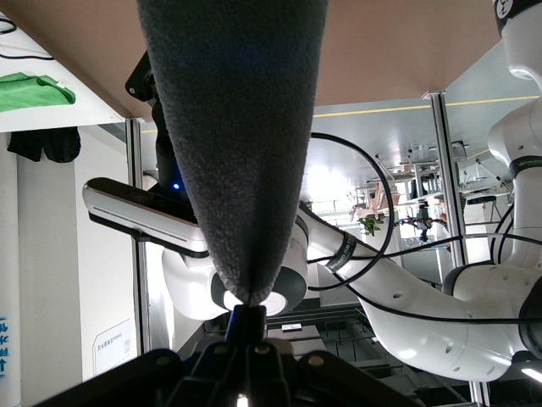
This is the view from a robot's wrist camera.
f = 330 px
Point to any towel, then give the depth in cm. -> column 233, row 127, 12.7 centimetres
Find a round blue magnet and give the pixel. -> I can't find the round blue magnet in this picture.
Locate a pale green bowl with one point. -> I don't see any pale green bowl in this image.
